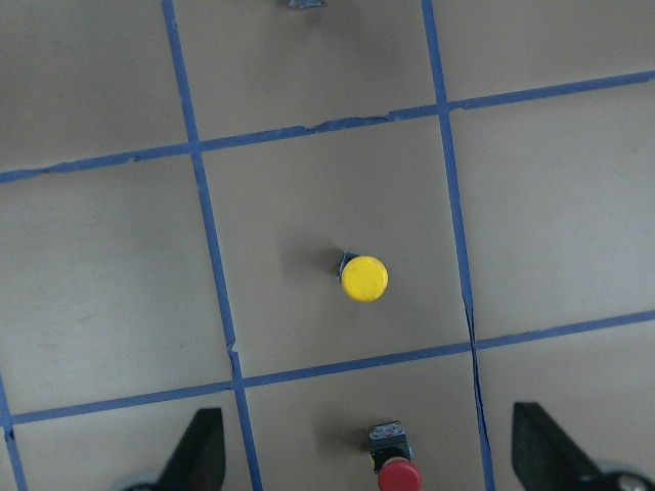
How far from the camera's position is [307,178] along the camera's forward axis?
461 mm

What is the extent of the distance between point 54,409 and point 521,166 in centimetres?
52.7

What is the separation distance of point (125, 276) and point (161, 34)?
233mm

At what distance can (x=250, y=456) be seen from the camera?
0.493 metres

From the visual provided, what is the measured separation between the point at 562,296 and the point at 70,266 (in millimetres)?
490

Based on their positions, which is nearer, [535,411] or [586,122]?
[535,411]

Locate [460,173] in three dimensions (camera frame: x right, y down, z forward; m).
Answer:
(0.127, -0.070, 0.463)

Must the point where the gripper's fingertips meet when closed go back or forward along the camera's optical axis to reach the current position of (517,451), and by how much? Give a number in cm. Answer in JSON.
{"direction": "back", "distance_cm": 1.9}

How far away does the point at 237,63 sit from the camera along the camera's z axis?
0.446 meters

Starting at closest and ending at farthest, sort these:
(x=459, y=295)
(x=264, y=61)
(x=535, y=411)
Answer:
(x=535, y=411) → (x=264, y=61) → (x=459, y=295)

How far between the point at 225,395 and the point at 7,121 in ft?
1.109

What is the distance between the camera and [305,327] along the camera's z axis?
0.478 meters

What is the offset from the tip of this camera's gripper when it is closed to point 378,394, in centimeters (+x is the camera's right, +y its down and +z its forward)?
(3.8, 9.5, 32.7)

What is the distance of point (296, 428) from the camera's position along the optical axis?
490 mm

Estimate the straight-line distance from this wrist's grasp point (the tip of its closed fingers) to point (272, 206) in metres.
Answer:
0.325

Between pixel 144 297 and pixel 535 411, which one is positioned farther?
pixel 144 297

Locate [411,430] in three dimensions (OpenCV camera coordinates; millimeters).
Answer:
(85, 191, 491)

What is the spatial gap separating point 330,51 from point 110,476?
482mm

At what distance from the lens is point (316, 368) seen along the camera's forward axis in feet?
1.583

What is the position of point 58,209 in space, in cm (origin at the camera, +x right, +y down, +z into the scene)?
(-26.2, -3.5, 45.9)

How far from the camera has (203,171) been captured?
458 millimetres

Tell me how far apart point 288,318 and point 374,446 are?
0.491 ft

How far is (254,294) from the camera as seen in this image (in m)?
0.473

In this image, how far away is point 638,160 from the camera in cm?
46.5

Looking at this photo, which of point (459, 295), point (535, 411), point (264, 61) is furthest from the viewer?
point (459, 295)

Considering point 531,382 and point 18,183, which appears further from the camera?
point 531,382

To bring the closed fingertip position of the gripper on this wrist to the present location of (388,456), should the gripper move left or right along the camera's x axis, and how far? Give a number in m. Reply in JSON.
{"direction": "right", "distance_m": 0.043}
